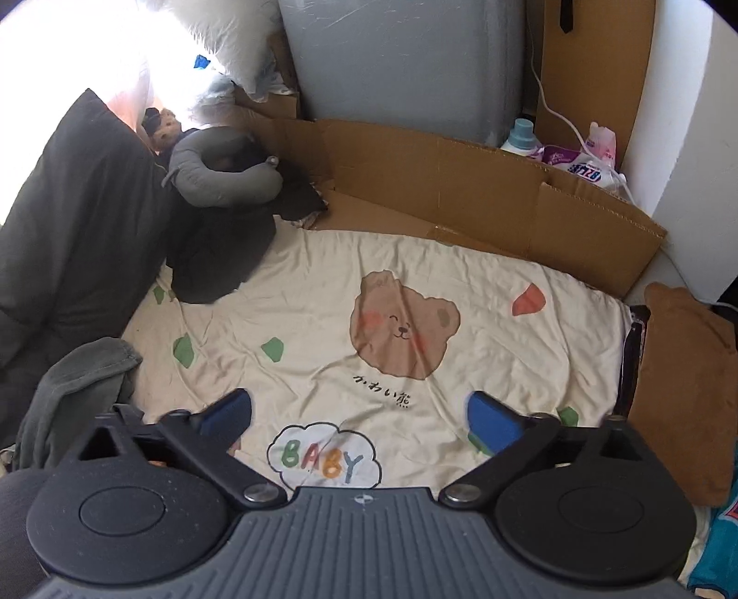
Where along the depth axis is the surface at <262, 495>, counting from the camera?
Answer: 5.6 centimeters
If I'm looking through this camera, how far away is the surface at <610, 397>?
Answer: 44.6 centimeters
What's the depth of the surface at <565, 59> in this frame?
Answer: 48.5 centimeters
